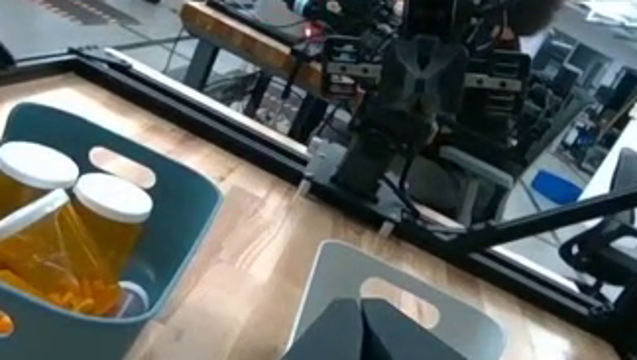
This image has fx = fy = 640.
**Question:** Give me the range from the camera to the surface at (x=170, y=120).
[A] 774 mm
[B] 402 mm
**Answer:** A

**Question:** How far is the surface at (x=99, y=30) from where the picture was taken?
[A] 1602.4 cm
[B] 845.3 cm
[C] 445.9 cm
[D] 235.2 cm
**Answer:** C

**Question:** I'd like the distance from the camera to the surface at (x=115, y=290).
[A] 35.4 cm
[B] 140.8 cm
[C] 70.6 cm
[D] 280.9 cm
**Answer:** A

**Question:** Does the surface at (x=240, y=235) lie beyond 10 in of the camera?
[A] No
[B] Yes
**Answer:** B

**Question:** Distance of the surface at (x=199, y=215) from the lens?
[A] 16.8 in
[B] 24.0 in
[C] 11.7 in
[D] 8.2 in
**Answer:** A

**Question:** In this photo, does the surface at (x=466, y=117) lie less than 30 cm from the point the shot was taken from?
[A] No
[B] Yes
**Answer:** A

